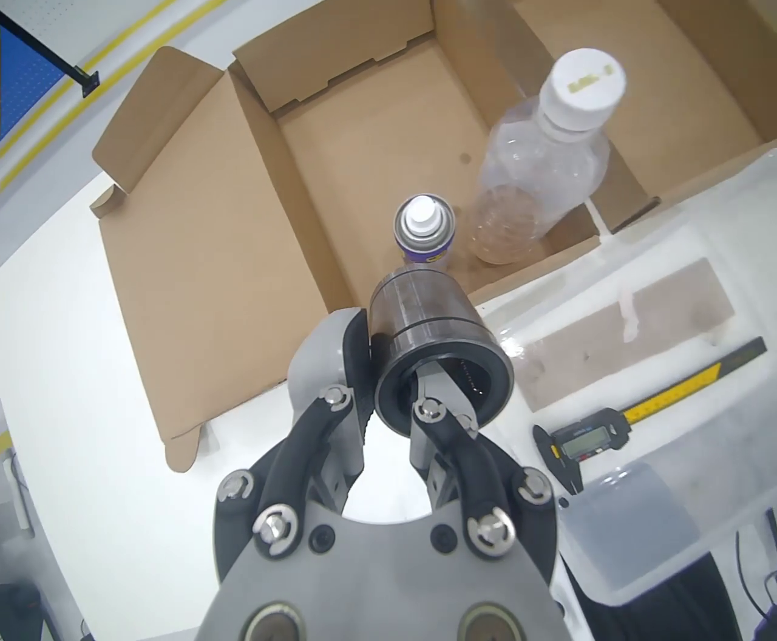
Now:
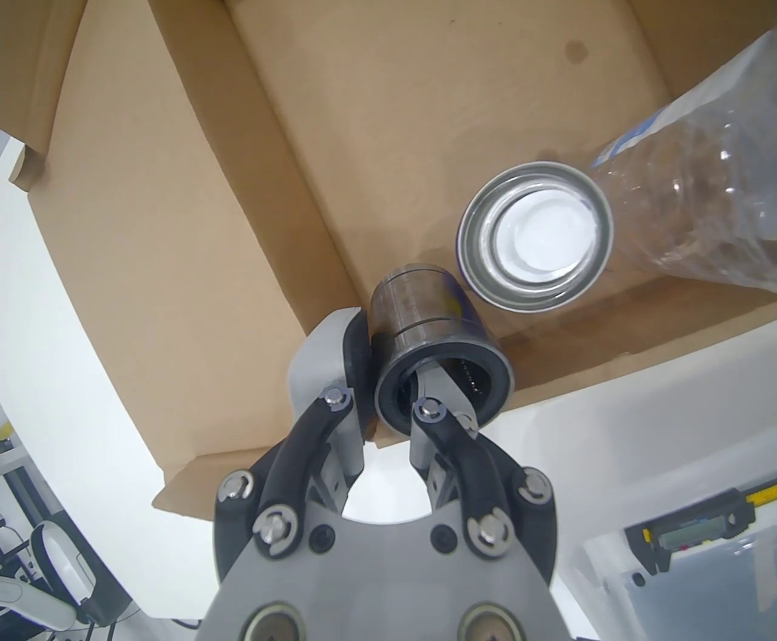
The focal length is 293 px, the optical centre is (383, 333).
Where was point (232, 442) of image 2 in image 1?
[247, 387]
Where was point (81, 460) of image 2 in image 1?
[75, 449]
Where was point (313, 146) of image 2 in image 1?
[324, 201]
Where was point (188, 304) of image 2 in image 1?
[236, 281]
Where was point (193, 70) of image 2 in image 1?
[267, 153]
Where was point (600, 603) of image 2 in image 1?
hidden
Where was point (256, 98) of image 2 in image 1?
[294, 173]
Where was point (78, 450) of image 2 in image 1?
[76, 438]
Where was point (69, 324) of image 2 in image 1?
[108, 318]
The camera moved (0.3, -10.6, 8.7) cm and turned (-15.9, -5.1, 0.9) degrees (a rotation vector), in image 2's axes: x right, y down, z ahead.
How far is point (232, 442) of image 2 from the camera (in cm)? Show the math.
Match in image 1: (247, 387)
Lens distortion: small
Without the rotation = (247, 387) rotated by (15.9, 5.1, -0.9) degrees = (279, 306)
Shift in y = 306 - 442 = -136 px
Pixels from centre = 306 - 333 = -27 px
Depth = (focal length · move down - pixels from centre · move ahead) / shift = (293 · (-10.6) - (-27) · 8.7) / (-136) = (-3105.8 - (-234.9)) / (-136) = -2870.9 / (-136) = 21.1 cm
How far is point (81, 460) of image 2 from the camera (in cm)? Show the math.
Match in image 1: (75, 449)
Lens distortion: too large to triangulate
Estimated depth ≈ 33.3 cm
